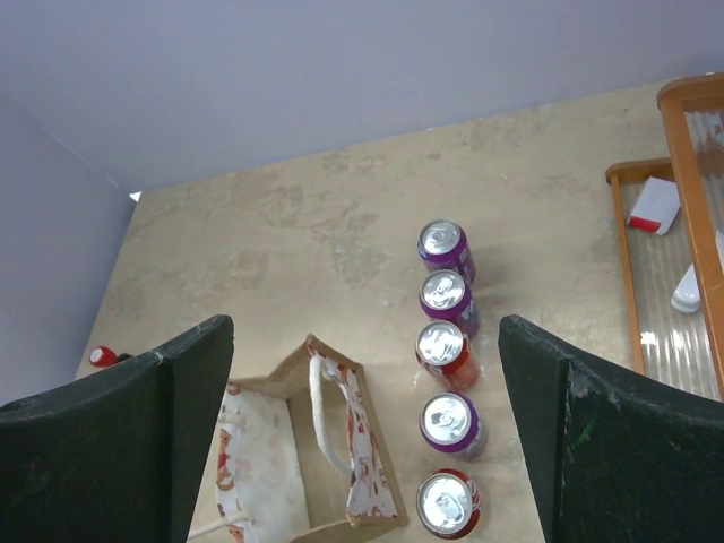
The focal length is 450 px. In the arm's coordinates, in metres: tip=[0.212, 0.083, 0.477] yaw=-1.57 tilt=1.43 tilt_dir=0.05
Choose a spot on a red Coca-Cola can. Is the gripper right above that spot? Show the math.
Red Coca-Cola can: at (450, 502)
Spot straight below the gripper: (499, 474)
Gap right in the image ≈ -0.041 m
Gap up in the image ≈ -0.035 m
Image right, in the arm's axes = (cos(yaw), sin(yaw)) = (cos(-1.57), sin(-1.57)) = (0.001, -1.000)
Image up, in the arm's axes = (-sin(yaw), cos(yaw)) = (1.000, 0.001)
Move = gap right × image right + gap up × image up = -0.041 × (0.001, -1.000) + (-0.035) × (1.000, 0.001) = (-0.035, 0.041) m
Goal = tip + move = (0.212, 0.083) + (-0.035, 0.041) = (0.177, 0.124) m
Distance to move = √((-0.035)² + 0.041²) = 0.054 m
Lined up (within 0.02 m)? 0.054 ≥ 0.02, so no
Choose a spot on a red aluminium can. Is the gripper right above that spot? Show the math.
Red aluminium can: at (444, 351)
Spot straight below the gripper: (499, 474)
Gap right in the image ≈ -0.033 m
Gap up in the image ≈ 0.120 m
Image right, in the arm's axes = (cos(yaw), sin(yaw)) = (cos(-1.57), sin(-1.57)) = (0.001, -1.000)
Image up, in the arm's axes = (-sin(yaw), cos(yaw)) = (1.000, 0.001)
Move = gap right × image right + gap up × image up = -0.033 × (0.001, -1.000) + 0.120 × (1.000, 0.001) = (0.120, 0.033) m
Goal = tip + move = (0.212, 0.083) + (0.120, 0.033) = (0.332, 0.116) m
Distance to move = √(0.120² + 0.033²) = 0.124 m
Lined up (within 0.02 m)? 0.124 ≥ 0.02, so no
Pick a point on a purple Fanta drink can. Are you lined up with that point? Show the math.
Purple Fanta drink can: at (446, 293)
Spot straight below the gripper: (499, 474)
Gap right in the image ≈ -0.024 m
Gap up in the image ≈ 0.191 m
Image right, in the arm's axes = (cos(yaw), sin(yaw)) = (cos(-1.57), sin(-1.57)) = (0.001, -1.000)
Image up, in the arm's axes = (-sin(yaw), cos(yaw)) = (1.000, 0.001)
Move = gap right × image right + gap up × image up = -0.024 × (0.001, -1.000) + 0.191 × (1.000, 0.001) = (0.191, 0.024) m
Goal = tip + move = (0.212, 0.083) + (0.191, 0.024) = (0.403, 0.107) m
Distance to move = √(0.191² + 0.024²) = 0.193 m
Lined up (within 0.02 m)? 0.193 ≥ 0.02, so no
